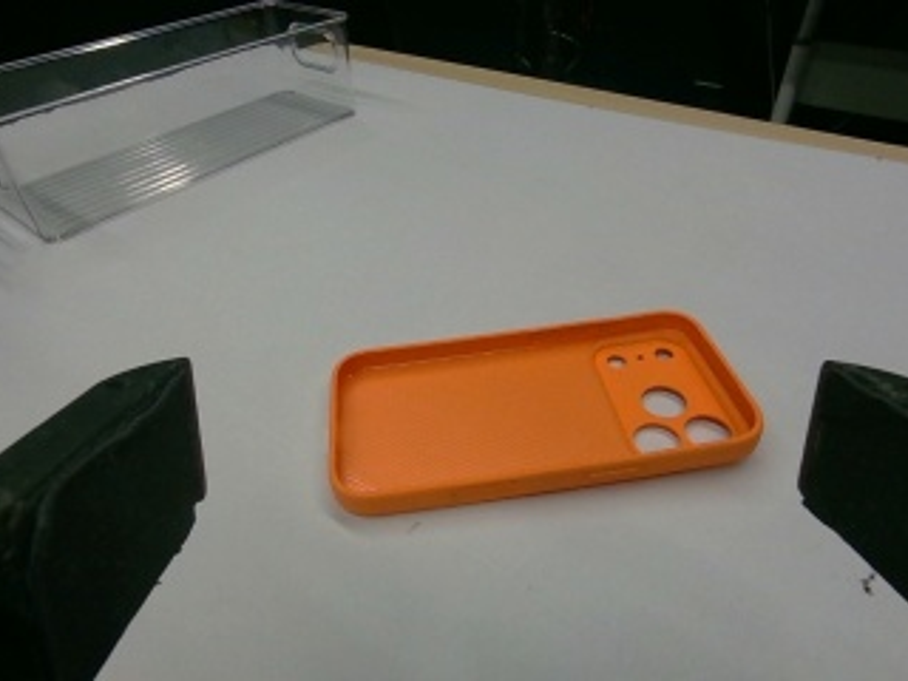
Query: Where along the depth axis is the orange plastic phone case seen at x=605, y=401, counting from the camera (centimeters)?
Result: 24.0 cm
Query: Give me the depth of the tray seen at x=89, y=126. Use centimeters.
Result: 34.8 cm
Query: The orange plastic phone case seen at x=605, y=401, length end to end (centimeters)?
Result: 15.3 cm
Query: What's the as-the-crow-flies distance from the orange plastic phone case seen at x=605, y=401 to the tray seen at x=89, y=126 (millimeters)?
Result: 320 mm
